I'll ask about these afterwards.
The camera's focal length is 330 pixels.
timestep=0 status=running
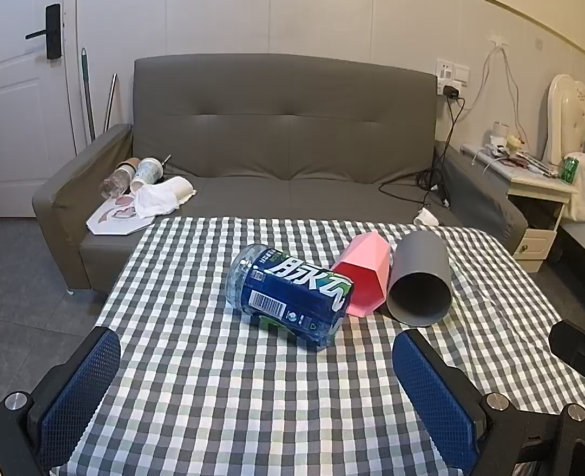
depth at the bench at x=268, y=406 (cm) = 24.6
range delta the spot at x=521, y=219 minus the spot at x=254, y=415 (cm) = 57.7
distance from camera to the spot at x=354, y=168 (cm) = 121.4
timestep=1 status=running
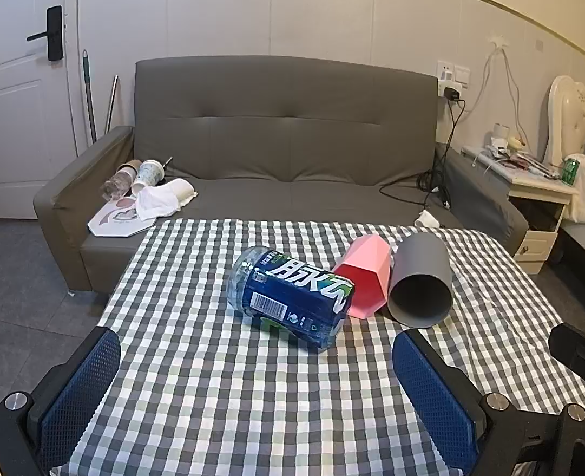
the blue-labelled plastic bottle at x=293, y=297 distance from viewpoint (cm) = 28.7
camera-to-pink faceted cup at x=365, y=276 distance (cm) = 32.5
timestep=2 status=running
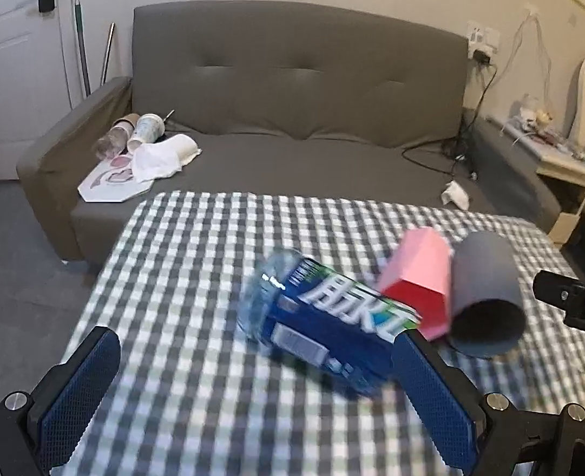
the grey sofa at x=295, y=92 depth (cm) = 100.5
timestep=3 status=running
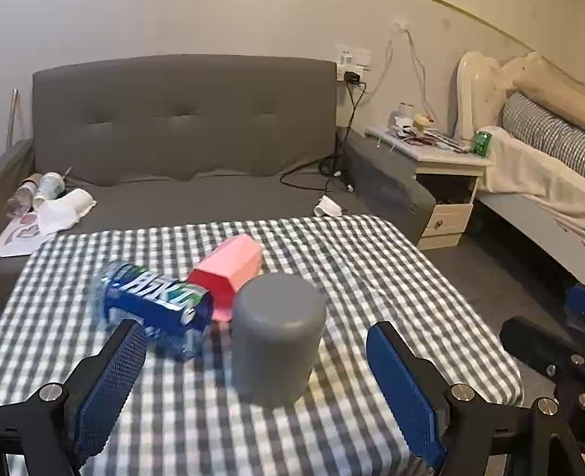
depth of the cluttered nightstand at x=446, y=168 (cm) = 123.2
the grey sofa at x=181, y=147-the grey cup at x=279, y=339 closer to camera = grey cup
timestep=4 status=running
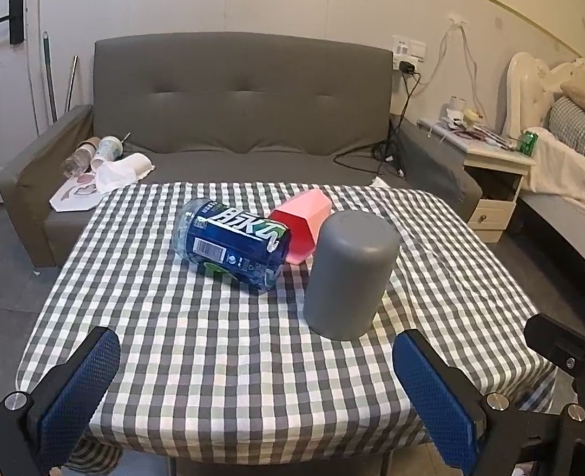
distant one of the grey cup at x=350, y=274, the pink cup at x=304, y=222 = pink cup
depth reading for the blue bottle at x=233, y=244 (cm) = 31.0
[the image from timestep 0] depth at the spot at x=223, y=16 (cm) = 102.9
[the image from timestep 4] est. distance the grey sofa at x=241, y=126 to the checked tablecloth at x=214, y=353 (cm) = 104.7
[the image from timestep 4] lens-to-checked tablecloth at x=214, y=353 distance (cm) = 26.7
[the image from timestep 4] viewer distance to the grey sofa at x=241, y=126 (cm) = 117.2
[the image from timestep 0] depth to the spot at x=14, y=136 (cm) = 115.2
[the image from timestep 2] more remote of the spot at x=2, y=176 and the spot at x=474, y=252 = spot at x=2, y=176
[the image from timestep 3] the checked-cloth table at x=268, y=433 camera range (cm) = 23.8
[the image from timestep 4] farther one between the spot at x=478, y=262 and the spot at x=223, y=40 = spot at x=223, y=40
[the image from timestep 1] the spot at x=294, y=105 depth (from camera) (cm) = 112.9
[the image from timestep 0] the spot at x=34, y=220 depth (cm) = 138.3
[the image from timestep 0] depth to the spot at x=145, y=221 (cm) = 87.7
